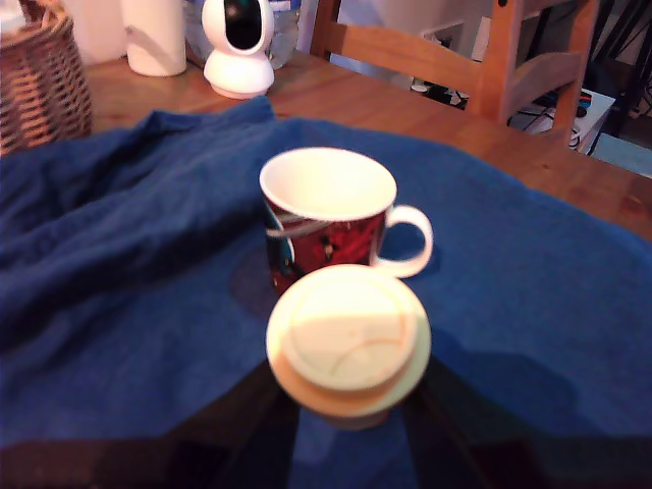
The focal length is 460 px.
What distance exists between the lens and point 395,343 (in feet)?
0.305

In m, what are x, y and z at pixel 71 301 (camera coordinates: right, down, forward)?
(-0.136, 0.028, 0.244)

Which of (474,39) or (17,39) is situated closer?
(17,39)

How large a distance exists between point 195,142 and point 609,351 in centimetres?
32.8

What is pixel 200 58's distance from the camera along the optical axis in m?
0.581

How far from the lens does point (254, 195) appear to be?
31.7 cm

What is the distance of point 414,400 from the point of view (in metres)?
0.102

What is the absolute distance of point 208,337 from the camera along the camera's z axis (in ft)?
0.868

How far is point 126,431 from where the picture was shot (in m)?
0.215

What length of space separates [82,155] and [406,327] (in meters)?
0.328

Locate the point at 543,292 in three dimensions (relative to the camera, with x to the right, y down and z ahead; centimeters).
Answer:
(14.5, 3.0, 31.2)

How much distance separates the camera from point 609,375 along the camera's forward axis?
26.4cm

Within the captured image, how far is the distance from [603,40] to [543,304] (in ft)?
8.884

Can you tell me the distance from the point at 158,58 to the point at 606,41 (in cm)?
261.1

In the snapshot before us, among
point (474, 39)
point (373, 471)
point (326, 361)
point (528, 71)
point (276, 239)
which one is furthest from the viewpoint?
point (474, 39)

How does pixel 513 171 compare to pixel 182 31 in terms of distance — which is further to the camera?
pixel 182 31

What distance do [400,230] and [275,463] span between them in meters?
0.274

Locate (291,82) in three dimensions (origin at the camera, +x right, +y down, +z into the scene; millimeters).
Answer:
(-49, -220, 607)

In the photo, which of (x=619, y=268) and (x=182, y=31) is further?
(x=182, y=31)

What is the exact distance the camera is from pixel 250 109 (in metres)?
0.442

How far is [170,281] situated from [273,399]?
21.4 cm

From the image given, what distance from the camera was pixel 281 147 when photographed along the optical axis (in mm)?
363

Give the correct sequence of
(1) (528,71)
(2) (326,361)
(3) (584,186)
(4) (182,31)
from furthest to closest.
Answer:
(1) (528,71), (4) (182,31), (3) (584,186), (2) (326,361)
